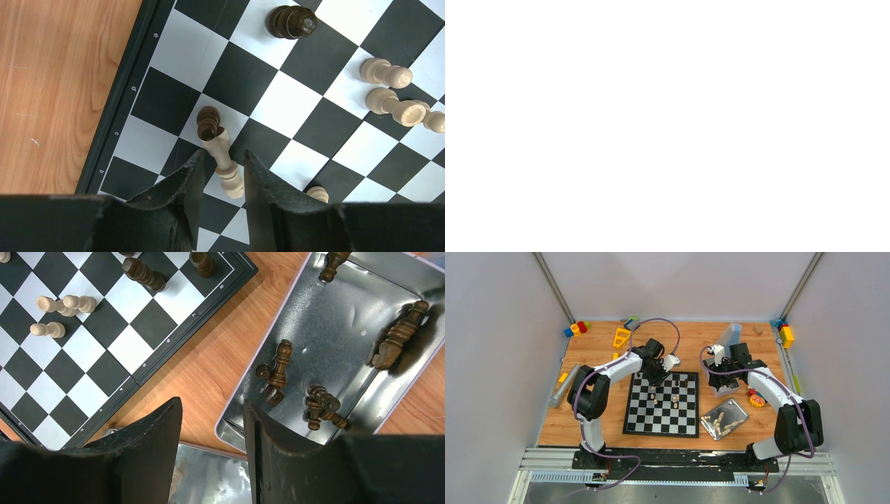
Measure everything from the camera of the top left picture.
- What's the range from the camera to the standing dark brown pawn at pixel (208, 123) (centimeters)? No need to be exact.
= 13
